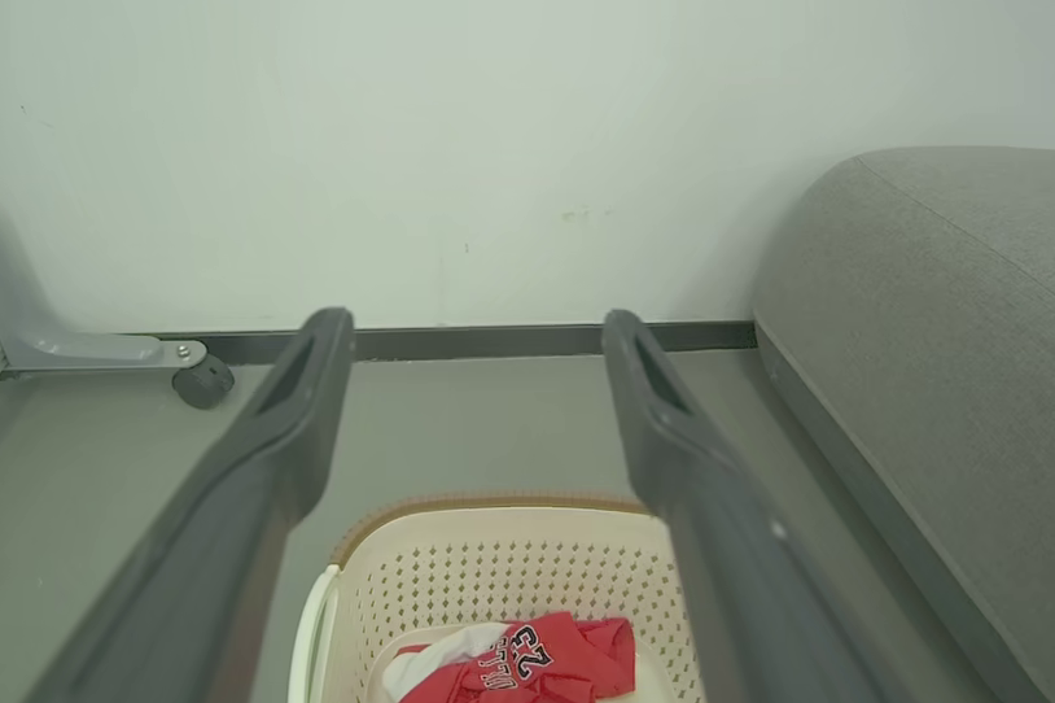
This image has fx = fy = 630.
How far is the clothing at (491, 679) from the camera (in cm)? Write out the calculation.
Real span ~ 19.1 cm
Endpoints: (382, 679), (634, 679)
Apparent span = 634 - 382 = 252 px
Distance from the camera = focal length * real span / apparent span = 630 * 19.1 / 252 = 47.8 cm
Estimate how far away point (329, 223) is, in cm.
67.4
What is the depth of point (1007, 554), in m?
0.429
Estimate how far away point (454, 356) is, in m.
0.799
